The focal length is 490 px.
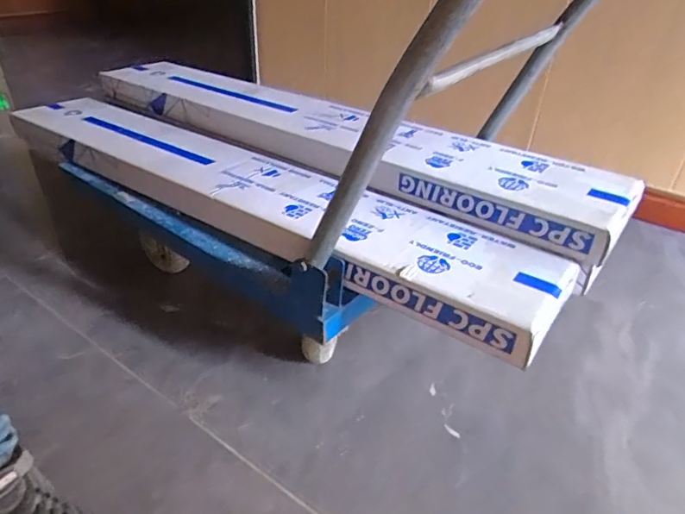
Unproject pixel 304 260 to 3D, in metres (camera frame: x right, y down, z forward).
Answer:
(-0.049, 0.004, 0.639)

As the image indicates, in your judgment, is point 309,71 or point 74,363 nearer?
point 74,363

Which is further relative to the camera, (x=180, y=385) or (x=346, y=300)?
(x=180, y=385)

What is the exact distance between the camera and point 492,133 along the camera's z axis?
85.6 cm

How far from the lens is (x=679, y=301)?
916 millimetres

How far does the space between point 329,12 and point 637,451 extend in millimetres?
1461

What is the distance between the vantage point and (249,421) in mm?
756

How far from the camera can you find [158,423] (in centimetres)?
73.9

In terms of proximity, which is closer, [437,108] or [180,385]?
[180,385]

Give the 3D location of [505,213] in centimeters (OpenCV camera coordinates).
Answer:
(23.1, -6.2, 68.8)

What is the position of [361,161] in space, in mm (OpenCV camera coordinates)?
(20, -101, 512)

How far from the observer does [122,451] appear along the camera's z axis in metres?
0.69

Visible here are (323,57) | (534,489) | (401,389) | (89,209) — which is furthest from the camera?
(323,57)

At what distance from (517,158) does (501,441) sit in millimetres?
449

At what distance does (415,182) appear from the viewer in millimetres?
767

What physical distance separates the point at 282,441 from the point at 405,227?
37.1cm

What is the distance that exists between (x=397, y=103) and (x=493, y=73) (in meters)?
0.47

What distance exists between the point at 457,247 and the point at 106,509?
0.58m

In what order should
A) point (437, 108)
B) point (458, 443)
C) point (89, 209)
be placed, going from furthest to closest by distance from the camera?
1. point (89, 209)
2. point (437, 108)
3. point (458, 443)

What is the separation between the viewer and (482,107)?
34.09 inches

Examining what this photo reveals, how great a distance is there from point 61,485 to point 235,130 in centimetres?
67.5

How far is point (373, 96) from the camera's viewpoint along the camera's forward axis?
155.3 centimetres

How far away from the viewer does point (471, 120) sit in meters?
0.89
